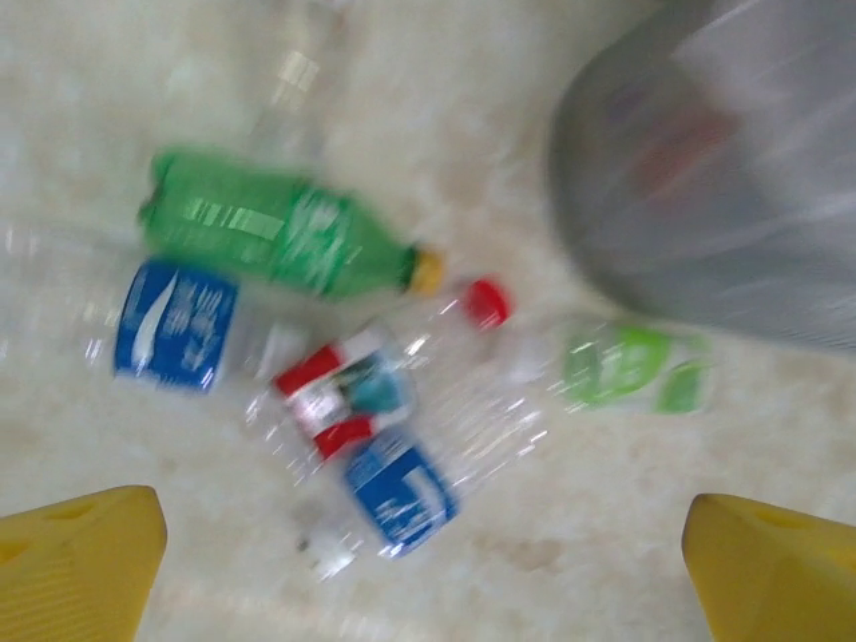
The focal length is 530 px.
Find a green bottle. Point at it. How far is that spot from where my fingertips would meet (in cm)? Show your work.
Where the fingertips would meet: pixel (423, 517), depth ≈ 9.4 cm
Green bottle: pixel (218, 213), depth ≈ 25.2 cm
Ahead = object depth - fingertip depth = 25.2 - 9.4 = 15.8 cm
Right of the fingertips ≈ -9.7 cm
Down from the fingertips ≈ -8.8 cm
Distance = √(ahead² + right² + down²) = √(15.8² + (-9.7)² + (-8.8)²) = 20.5 cm
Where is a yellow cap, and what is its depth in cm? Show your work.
Position in the image: (430, 273)
Edges: (423, 294), (434, 251)
Span in pixels = √((434 - 423)² + (294 - 251)²) = 44 px
Actual span ≈ 2.5 cm
Distance from the camera = focal length · actual span / span in pixels = 530 · 2.5 / 44 = 30.1 cm
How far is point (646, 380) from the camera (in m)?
0.341
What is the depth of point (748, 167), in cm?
21.0
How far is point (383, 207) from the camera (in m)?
0.336
